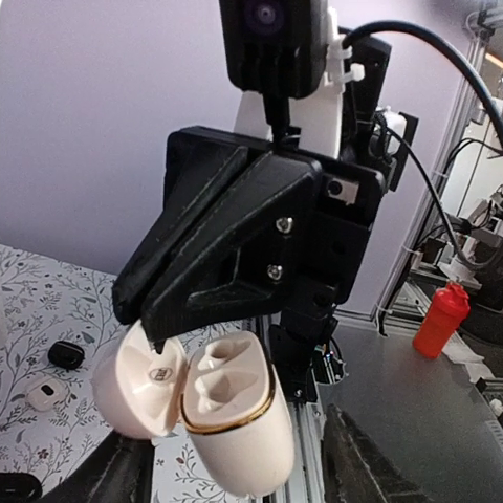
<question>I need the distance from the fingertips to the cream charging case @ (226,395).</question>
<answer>About 27 mm.</answer>
